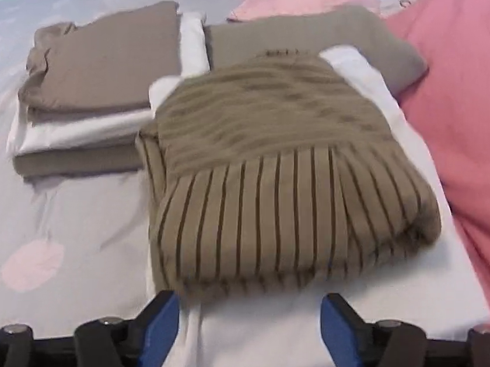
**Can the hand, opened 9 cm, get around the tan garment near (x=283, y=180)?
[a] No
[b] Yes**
[a] No

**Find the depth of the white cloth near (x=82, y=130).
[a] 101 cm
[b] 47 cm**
[b] 47 cm

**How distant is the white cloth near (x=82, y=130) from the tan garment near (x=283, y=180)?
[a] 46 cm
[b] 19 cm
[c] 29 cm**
[c] 29 cm

